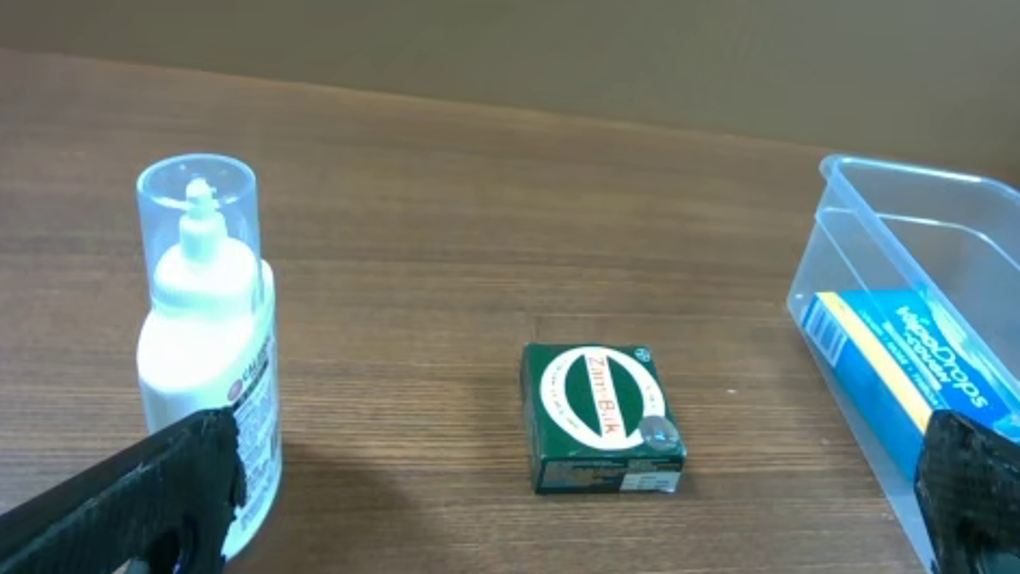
To place the bottle at the container at (925, 230), the robot would have to move it horizontally to the right in the image.
Pushing the bottle to the small green box at (598, 421) moves it, in depth from the camera, farther
Taking the container at (925, 230) as reference, the small green box at (598, 421) appears on the left side in the photo.
toward the container at (925, 230), the camera-relative depth direction for the bottle: farther
The bottle is the target; the vertical direction the container at (925, 230) needs to travel in the image is down.
